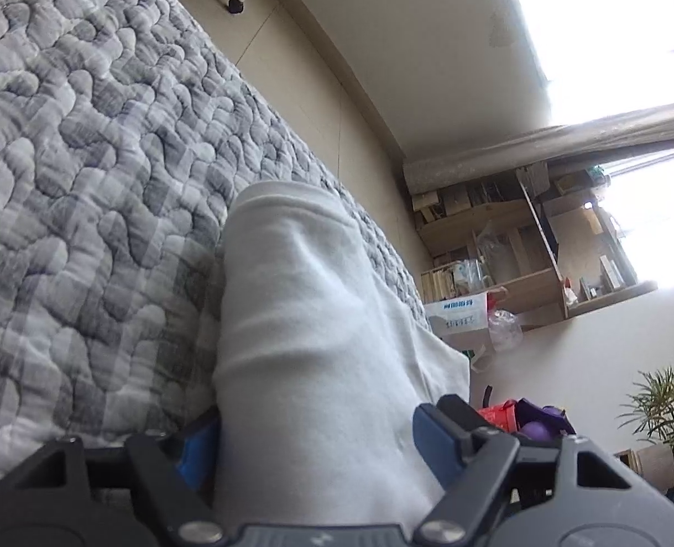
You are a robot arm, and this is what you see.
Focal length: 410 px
Let me know whether the point at (x=498, y=392) is farther from the camera than 0.9 metres. True or false?
true
Need to know if the point at (x=505, y=533) is further from the camera than the point at (x=322, y=85). True or false?
false
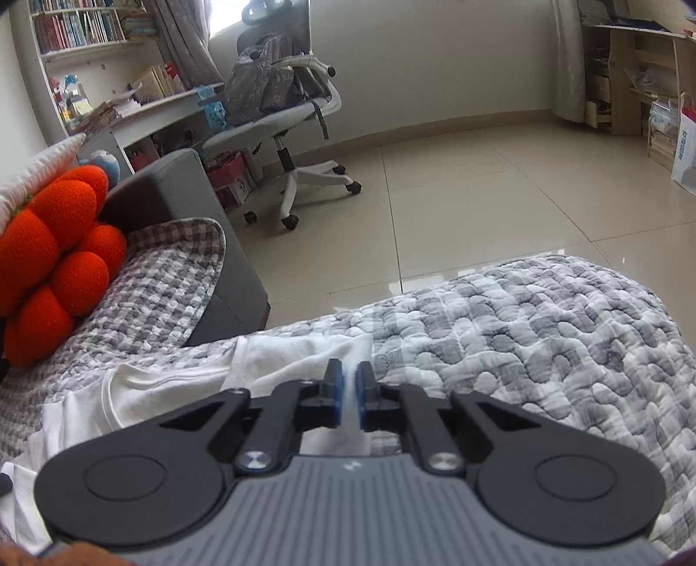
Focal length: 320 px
Let me know whether the point at (x=413, y=144) is farther from the camera than 0.8 metres. True or false?
true
Need to know if the point at (x=110, y=279) is further from the camera than the point at (x=397, y=356). True or false?
true
